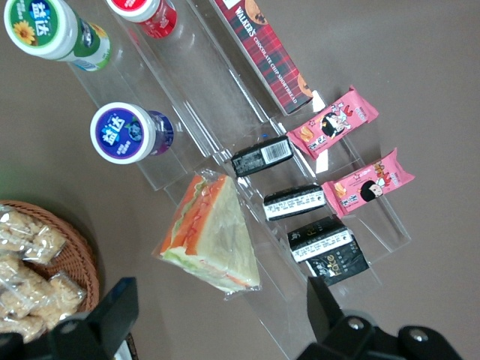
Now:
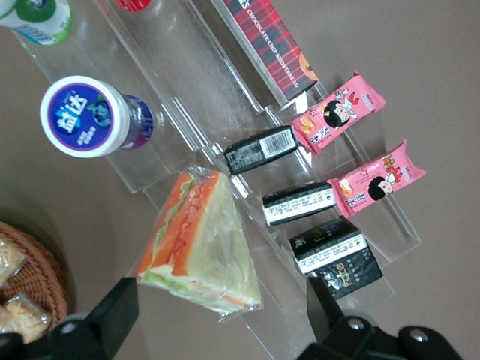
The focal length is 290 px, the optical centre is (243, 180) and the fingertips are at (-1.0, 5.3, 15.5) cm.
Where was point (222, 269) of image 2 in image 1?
[224, 253]
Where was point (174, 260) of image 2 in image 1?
[187, 244]
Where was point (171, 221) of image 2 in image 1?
[186, 214]
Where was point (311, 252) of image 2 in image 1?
[304, 244]
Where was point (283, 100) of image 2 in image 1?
[284, 113]
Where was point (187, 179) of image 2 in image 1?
[200, 180]
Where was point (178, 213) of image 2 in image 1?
[192, 208]
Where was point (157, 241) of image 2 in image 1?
[175, 229]
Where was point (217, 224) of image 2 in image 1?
[222, 218]
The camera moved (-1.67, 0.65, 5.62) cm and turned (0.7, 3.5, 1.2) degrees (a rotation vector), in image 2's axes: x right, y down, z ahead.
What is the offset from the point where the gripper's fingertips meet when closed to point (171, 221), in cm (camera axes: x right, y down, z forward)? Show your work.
Match in image 1: (186, 214)
Lens distortion: small
With the camera's turn undone = (186, 214) rotated by (-0.7, -3.5, -1.2) degrees = (168, 219)
Parallax in x = 168 - 171 = -3 px, too small to triangulate
Depth ~ 22.2 cm
Right of the camera = (x - centre x) * depth / focal length = (171 - 243) * 22.2 / 290 = -5.5 cm
Down from the camera = (y - centre y) * depth / focal length = (221 - 180) * 22.2 / 290 = 3.1 cm
Offset = (right, down, depth) - fingertips = (-5.5, 3.1, 22.2) - (-1.0, 5.3, 15.5) = (-4.5, -2.2, 6.7) cm
If I closed now, would that point be between the fingertips? no
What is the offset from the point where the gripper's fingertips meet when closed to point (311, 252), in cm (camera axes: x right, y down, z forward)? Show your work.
Match in image 1: (304, 244)
Lens distortion: small
With the camera's turn undone = (304, 244) rotated by (-0.7, -3.5, -1.2) degrees = (287, 246)
Parallax in x = 287 - 311 = -24 px
Pixels from centre = 287 - 243 = 44 px
Depth = (focal length * move right - pixels from centre * move ahead) / parallax = (290 * (-1.67) - 44 * 5.62) / (-24) = (-484.3 - 247.28) / (-24) = -731.58 / (-24) = 30.5 cm
Right of the camera = (x - centre x) * depth / focal length = (311 - 243) * 30.5 / 290 = 7.2 cm
Down from the camera = (y - centre y) * depth / focal length = (252 - 180) * 30.5 / 290 = 7.6 cm
Offset = (right, down, depth) - fingertips = (7.2, 7.6, 30.5) - (-1.0, 5.3, 15.5) = (8.2, 2.3, 15.0) cm
If I closed now, would that point be between the fingertips? no
